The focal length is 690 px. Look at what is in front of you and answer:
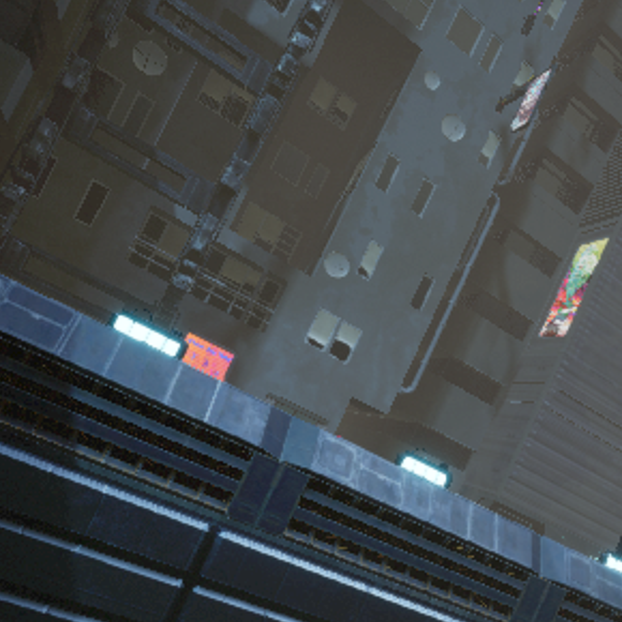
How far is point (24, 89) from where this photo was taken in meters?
21.1

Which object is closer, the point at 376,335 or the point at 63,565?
the point at 63,565

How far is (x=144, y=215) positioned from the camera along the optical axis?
2347cm

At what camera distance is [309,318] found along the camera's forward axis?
2443cm

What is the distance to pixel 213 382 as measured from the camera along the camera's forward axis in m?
11.9

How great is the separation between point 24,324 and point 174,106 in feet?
48.4

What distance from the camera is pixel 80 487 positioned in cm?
1032

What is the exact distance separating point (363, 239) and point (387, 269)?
130cm

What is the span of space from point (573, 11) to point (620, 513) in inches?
774

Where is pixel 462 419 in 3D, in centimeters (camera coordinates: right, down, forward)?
(615, 440, 2711)

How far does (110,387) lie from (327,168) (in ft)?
67.1

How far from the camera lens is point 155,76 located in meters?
24.0

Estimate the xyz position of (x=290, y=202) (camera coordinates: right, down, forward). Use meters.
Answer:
(-0.55, -3.97, 29.32)

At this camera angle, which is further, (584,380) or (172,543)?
(584,380)

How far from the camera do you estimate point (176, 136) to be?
25.5 metres

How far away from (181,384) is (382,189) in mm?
15752

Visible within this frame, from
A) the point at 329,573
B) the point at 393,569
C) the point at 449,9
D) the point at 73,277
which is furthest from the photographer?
the point at 449,9

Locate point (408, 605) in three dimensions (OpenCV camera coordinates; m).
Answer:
(1.68, 5.21, 11.33)

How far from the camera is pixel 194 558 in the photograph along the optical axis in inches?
416

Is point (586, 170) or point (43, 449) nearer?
point (43, 449)

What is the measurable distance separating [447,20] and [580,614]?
21425 mm

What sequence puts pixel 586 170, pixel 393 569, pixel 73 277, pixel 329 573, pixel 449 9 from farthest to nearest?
pixel 586 170, pixel 449 9, pixel 73 277, pixel 393 569, pixel 329 573

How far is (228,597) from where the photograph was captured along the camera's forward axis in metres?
10.7
